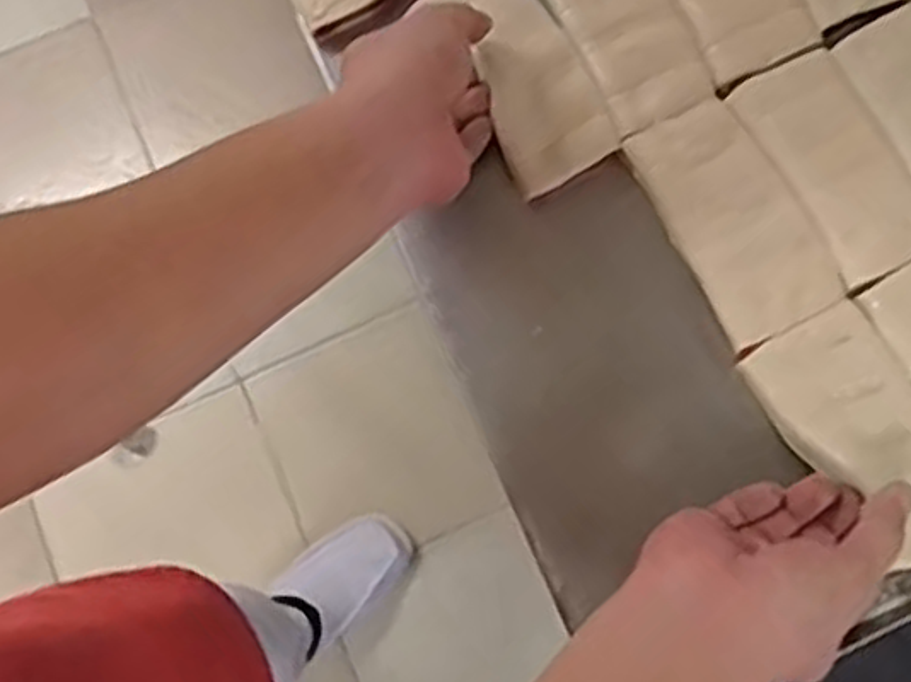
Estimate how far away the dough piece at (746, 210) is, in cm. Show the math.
Edges: (677, 117), (797, 323)
Actual size ≈ 13.1 cm
Apparent size = √((797 − 677)² + (323 − 117)²) = 238 px
Focal length ≈ 1060 px
Distance from the camera = focal length × actual size ÷ apparent size = 1060 × 13.1 ÷ 238 = 58.3 cm
